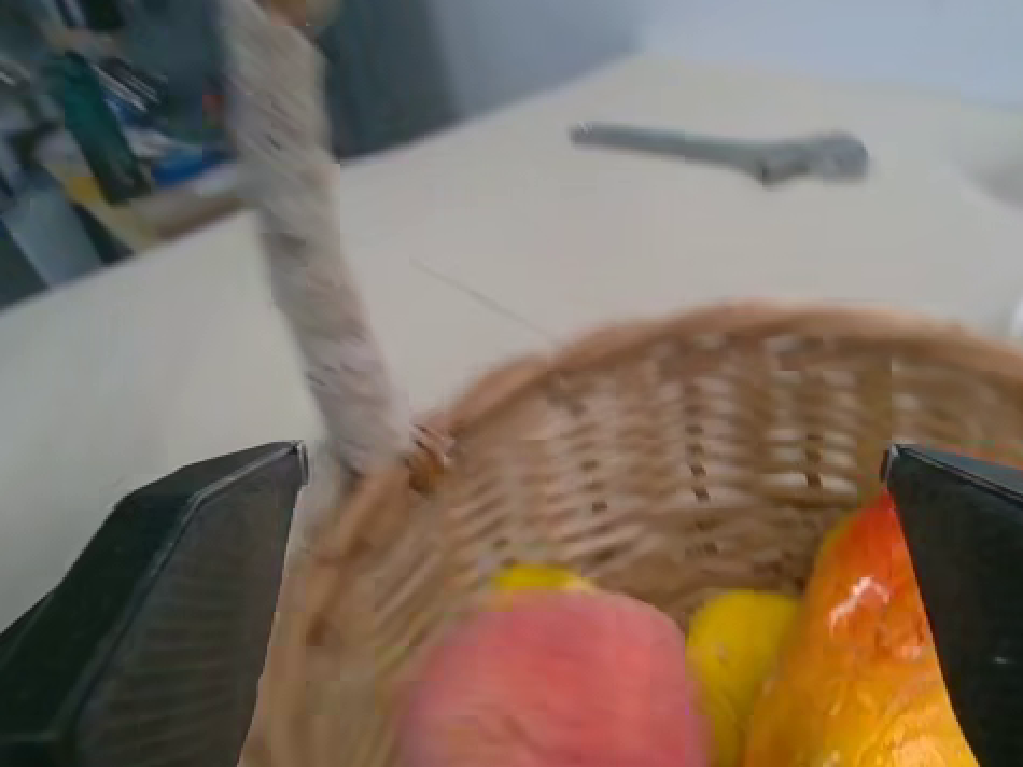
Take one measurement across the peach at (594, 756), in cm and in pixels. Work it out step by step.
Physical span ≈ 5.8 cm
Edges: (403, 756), (707, 756)
Span in the image = 707 - 403 = 304 px
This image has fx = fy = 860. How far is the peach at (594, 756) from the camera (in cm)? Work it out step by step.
Distance = focal length · physical span / span in the image = 860 · 5.8 / 304 = 16.4 cm
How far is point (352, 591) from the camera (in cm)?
18.4
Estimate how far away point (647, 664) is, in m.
0.165
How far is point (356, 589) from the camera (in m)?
0.185
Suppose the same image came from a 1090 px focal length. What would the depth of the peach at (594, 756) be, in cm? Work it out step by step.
Distance = focal length · physical span / span in the image = 1090 · 5.8 / 304 = 20.8 cm
